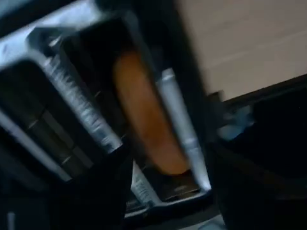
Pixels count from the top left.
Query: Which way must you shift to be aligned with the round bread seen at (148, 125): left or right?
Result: Left
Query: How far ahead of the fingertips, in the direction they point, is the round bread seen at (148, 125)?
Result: Roughly 0.012 m
